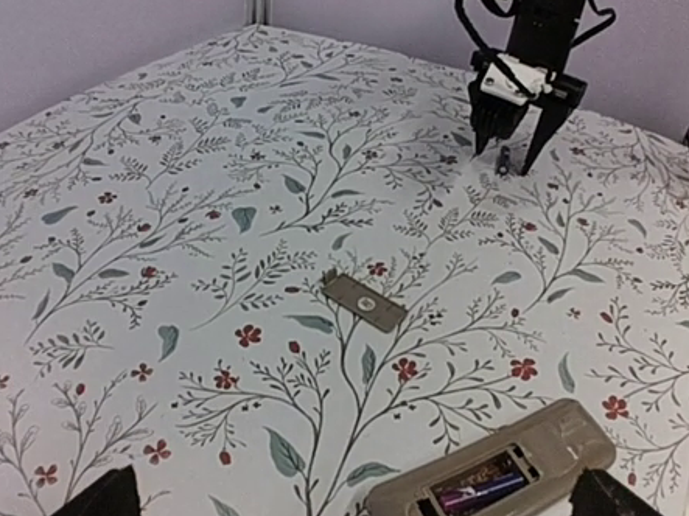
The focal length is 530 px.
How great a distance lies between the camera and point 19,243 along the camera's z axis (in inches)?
14.39

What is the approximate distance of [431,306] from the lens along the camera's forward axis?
34.4 cm

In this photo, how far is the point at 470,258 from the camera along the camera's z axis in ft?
1.264

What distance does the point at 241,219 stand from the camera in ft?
1.327

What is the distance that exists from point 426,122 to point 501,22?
0.872 feet

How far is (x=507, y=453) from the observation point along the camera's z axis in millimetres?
240

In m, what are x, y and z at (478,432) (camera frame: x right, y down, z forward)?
(0.072, 0.095, 0.272)

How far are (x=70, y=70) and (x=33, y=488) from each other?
537 mm

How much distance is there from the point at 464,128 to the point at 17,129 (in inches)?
19.75

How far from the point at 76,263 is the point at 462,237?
11.48 inches

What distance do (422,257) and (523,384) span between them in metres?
0.124

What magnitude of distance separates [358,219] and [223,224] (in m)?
0.105

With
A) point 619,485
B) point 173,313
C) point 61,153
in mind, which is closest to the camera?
point 619,485

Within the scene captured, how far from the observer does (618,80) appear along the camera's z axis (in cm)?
65.6

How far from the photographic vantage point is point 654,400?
0.286 m

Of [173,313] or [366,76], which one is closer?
[173,313]

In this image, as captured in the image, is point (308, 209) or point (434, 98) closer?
point (308, 209)

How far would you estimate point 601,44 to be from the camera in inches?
25.21

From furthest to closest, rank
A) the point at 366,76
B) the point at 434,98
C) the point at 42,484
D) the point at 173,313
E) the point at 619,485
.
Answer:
the point at 366,76 > the point at 434,98 > the point at 173,313 > the point at 42,484 > the point at 619,485

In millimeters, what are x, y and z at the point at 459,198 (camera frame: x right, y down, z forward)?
(99, -51, 447)

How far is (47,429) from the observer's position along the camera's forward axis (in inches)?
9.88

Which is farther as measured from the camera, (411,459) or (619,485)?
(411,459)

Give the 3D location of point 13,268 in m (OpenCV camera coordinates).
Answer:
(-0.247, 0.010, 0.344)
